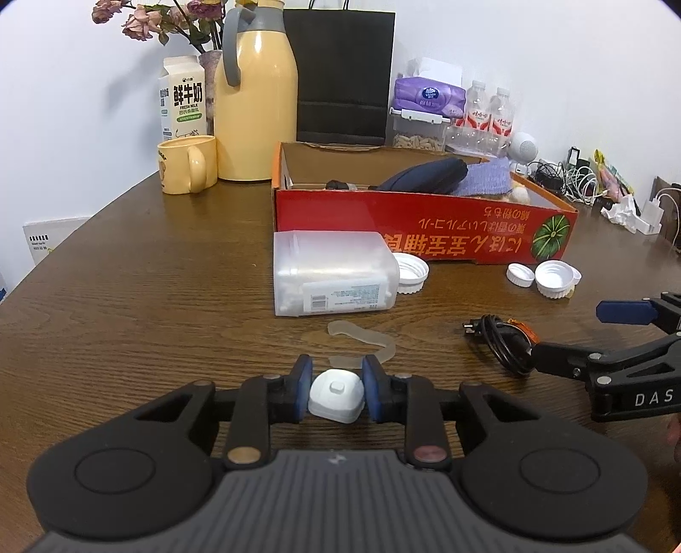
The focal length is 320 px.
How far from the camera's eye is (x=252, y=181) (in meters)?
0.470

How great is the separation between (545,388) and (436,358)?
8.1 cm

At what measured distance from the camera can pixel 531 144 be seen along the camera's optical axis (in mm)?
606

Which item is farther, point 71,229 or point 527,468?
point 71,229

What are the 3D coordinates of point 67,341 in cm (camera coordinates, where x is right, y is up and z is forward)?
(-20.6, -4.3, 17.3)

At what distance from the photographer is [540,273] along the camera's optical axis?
264 mm

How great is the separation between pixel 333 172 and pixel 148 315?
330mm

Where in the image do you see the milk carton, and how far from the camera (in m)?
(182,102), 0.453 m

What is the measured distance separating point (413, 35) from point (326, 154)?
1.391 feet

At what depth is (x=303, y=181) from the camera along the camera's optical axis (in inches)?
17.45

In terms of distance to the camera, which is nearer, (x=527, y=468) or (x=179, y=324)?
(x=527, y=468)

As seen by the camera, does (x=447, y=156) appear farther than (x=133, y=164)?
No

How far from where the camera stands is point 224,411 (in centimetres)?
9.1

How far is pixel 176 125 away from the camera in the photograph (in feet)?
1.537

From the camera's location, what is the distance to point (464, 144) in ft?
2.073

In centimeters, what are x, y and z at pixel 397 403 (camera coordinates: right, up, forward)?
(1.9, -3.8, 9.5)

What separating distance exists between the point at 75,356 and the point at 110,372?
1.61 inches

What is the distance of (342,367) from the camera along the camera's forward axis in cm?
18.4
